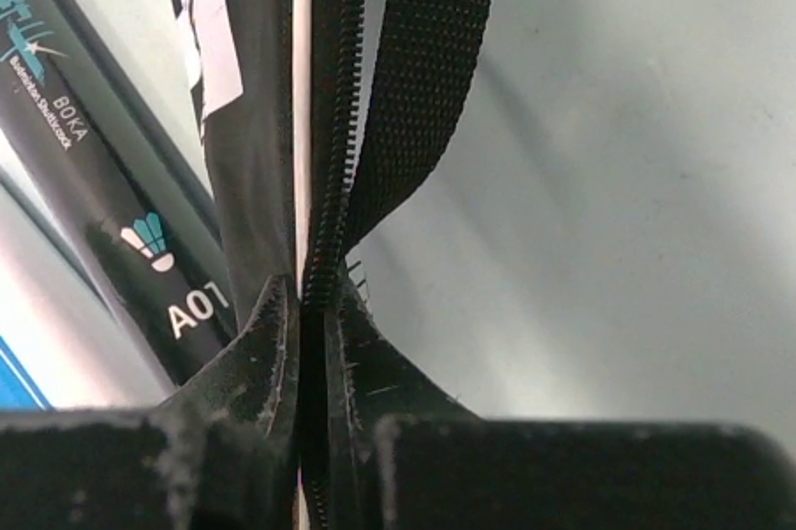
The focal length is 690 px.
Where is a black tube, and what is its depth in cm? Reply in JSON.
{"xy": [140, 240], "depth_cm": 33.1}
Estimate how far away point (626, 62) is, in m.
0.201
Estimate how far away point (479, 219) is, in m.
0.251
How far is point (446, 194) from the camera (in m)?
0.259
